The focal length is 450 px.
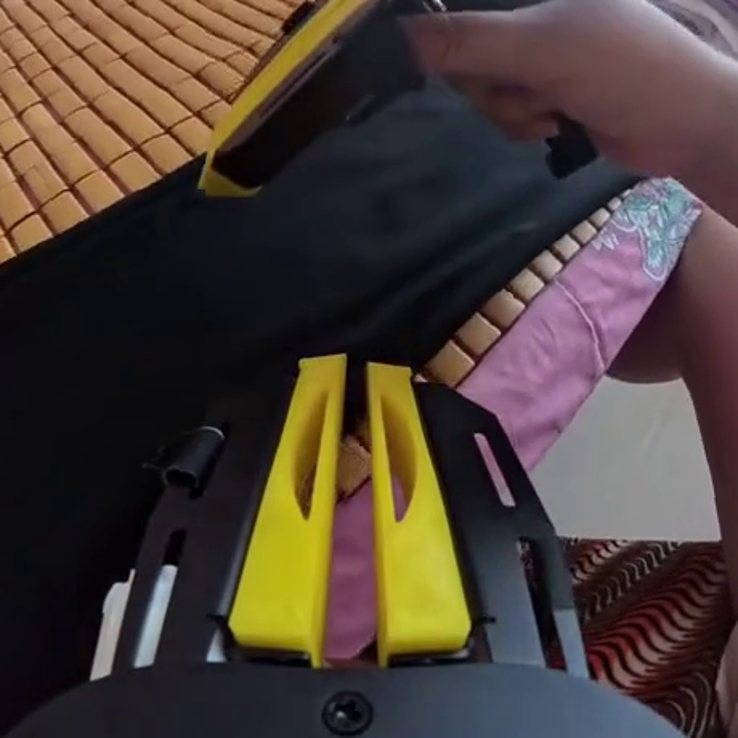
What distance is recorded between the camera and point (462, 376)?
9.41 inches

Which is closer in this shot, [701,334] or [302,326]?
[302,326]

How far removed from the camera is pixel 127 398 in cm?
19.9

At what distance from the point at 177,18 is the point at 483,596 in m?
0.480

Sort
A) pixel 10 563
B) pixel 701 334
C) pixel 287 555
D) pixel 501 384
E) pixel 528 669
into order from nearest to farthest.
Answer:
pixel 528 669 < pixel 287 555 < pixel 10 563 < pixel 501 384 < pixel 701 334

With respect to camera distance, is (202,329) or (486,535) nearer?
(486,535)

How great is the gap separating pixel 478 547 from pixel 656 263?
0.354 meters

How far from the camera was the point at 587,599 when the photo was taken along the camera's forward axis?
0.406 m

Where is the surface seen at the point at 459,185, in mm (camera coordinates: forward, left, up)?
(270, -58, 116)

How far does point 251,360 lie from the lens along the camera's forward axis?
0.215 meters

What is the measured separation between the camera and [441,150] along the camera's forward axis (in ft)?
0.910

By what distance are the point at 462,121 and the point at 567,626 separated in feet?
1.043

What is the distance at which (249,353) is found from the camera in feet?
0.710

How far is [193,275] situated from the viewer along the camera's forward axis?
0.224 meters

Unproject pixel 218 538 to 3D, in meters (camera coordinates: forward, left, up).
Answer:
(0.073, 0.026, -0.029)

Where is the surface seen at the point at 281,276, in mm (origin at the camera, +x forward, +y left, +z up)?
(232, 46, 48)

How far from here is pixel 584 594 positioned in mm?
420

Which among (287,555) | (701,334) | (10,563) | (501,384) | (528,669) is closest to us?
(528,669)

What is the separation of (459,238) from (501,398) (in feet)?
0.317

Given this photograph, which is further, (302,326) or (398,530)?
(302,326)

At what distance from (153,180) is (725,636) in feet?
1.674

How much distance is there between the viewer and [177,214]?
0.768 ft

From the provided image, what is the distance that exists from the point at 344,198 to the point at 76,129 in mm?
215
